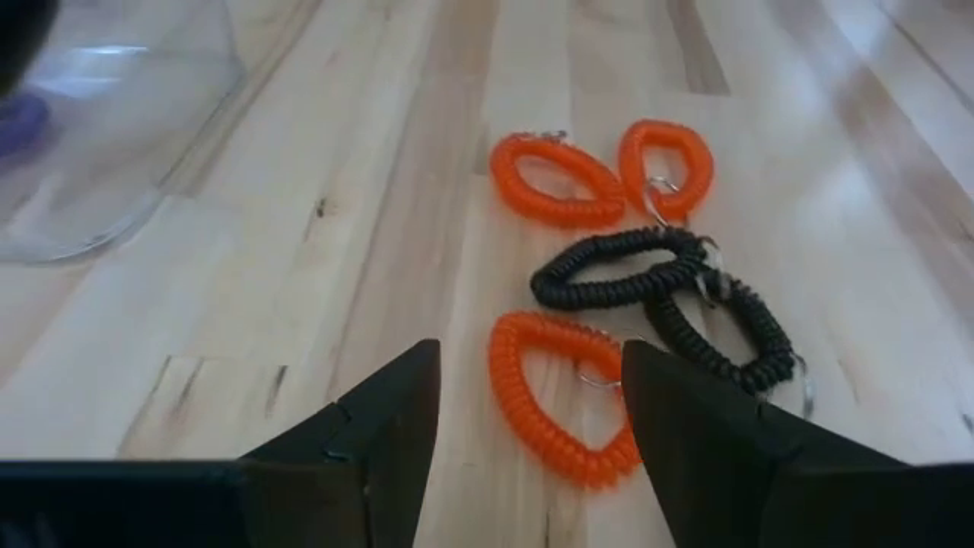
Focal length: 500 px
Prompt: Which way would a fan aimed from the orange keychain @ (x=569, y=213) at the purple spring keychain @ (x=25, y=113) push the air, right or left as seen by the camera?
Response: left

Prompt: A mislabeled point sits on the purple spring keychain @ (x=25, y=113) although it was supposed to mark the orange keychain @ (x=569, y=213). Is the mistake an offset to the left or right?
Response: left

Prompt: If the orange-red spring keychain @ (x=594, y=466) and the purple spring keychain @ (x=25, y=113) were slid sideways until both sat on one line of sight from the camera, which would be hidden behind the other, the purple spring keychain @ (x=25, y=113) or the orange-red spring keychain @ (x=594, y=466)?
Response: the purple spring keychain

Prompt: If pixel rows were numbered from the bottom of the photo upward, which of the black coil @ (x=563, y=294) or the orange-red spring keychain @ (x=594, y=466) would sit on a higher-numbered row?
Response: the black coil

